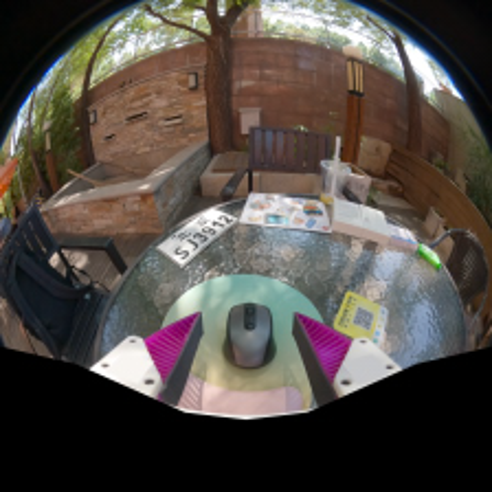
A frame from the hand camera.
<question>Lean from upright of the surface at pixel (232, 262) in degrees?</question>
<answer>Around 90 deg.</answer>
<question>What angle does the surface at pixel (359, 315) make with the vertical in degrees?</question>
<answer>Around 90 deg.</answer>
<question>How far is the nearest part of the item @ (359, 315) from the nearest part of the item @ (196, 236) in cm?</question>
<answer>Around 26cm.</answer>
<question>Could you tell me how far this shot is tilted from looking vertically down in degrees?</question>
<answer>Around 49 deg.</answer>
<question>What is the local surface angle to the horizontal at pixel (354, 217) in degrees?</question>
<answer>Around 1 deg.</answer>
